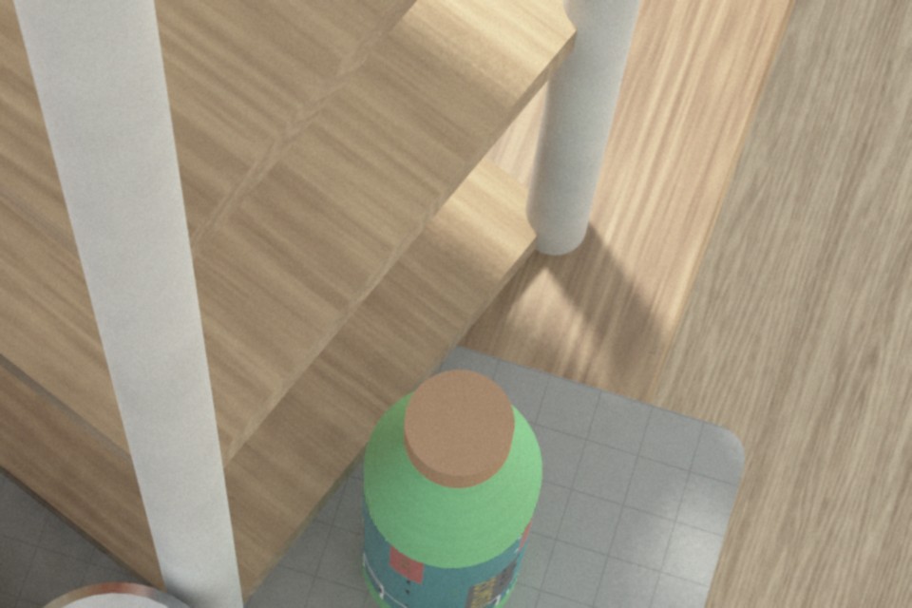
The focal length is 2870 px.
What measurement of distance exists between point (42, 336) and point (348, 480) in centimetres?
19.9

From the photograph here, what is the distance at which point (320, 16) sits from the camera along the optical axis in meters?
0.606

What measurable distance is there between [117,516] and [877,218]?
3.587 feet

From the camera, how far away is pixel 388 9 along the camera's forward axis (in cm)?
60.8

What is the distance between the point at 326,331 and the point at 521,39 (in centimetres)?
9.9

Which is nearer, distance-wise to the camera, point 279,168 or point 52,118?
point 52,118

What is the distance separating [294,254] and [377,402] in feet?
0.553

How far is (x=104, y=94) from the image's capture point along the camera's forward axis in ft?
1.509

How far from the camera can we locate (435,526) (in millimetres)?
806

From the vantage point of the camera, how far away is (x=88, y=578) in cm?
92.0

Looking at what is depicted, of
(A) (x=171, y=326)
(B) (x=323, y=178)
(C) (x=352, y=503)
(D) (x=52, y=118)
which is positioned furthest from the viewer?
(C) (x=352, y=503)

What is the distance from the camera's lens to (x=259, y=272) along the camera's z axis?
2.504ft

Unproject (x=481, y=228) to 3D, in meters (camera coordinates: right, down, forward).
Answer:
(0.008, -0.025, 0.947)

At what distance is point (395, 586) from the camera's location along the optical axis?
875 mm

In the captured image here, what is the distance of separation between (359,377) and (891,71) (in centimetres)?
109.7

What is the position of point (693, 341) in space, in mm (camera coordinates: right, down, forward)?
(156, 25, 1893)

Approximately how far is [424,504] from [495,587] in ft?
0.275

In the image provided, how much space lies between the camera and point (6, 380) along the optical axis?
3.033 feet

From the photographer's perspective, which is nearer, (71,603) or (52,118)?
(52,118)

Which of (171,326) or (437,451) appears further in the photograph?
(437,451)

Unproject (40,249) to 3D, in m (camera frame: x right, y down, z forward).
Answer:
(-0.111, -0.015, 0.763)

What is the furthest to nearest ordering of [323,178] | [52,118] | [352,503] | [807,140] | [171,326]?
[807,140] > [352,503] > [323,178] > [171,326] > [52,118]

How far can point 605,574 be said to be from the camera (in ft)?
3.040
